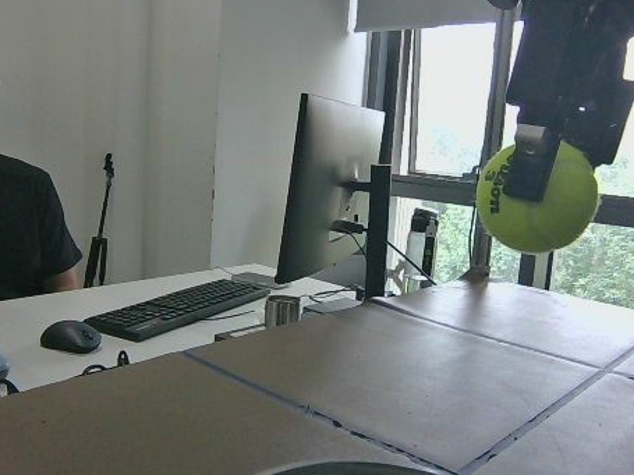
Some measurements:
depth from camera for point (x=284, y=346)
The depth is 34.6 inches.
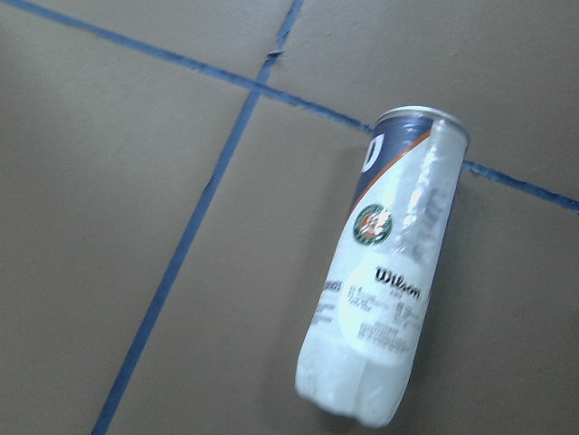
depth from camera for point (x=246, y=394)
The depth is 12.8 inches.
